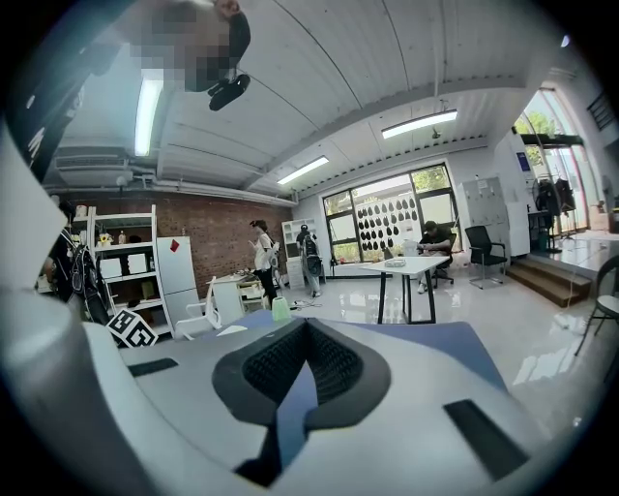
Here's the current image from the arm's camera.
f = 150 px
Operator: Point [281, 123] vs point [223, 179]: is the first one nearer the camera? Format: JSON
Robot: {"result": true}
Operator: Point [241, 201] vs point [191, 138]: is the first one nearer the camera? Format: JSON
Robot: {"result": false}
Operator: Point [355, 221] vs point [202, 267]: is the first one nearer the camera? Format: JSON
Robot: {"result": false}
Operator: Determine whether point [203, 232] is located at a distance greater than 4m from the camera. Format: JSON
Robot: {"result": false}
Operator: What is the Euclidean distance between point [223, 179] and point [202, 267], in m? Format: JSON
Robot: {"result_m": 2.23}
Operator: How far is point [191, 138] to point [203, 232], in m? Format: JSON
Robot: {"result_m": 1.96}
